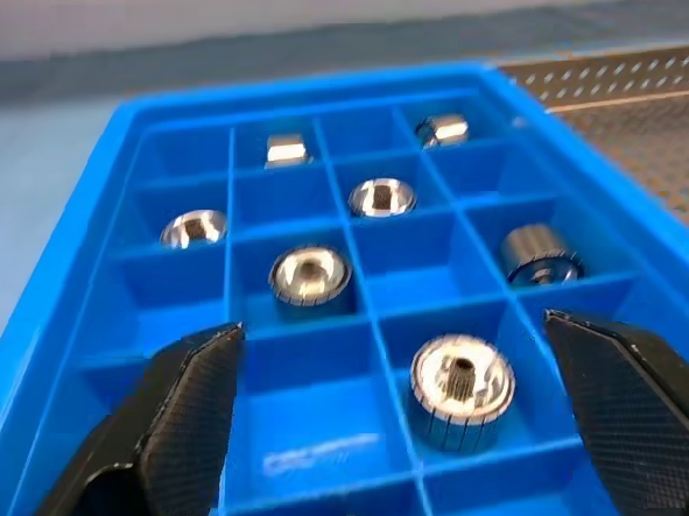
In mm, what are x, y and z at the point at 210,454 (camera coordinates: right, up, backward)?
(-24, -35, -80)

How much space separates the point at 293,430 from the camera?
0.18m

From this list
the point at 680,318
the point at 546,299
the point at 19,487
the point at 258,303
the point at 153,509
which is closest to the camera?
the point at 153,509

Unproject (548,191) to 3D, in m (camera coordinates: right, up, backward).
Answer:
(0.100, 0.032, -0.223)

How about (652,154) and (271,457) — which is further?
(652,154)

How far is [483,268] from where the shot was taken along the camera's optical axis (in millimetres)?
197

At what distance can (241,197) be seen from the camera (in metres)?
0.25

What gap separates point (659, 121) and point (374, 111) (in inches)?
10.55

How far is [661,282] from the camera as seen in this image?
15.9 cm

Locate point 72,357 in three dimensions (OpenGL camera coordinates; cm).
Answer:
(-8.9, -3.3, -14.9)

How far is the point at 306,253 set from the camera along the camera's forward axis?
0.21 meters

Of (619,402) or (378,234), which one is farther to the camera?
(378,234)

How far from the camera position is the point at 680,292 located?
6.00 inches

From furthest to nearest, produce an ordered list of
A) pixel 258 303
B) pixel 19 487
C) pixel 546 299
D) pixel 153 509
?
pixel 258 303 > pixel 546 299 > pixel 19 487 > pixel 153 509

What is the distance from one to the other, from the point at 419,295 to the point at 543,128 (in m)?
0.11

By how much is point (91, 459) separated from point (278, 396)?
134 mm

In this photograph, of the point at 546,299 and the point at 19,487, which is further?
the point at 546,299

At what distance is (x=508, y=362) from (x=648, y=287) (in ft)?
0.19

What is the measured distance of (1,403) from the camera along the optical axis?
0.12m

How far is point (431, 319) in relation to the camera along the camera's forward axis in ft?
0.59

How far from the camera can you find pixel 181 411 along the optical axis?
0.225ft

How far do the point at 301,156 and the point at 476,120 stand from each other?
113 millimetres

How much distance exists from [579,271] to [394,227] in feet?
0.28
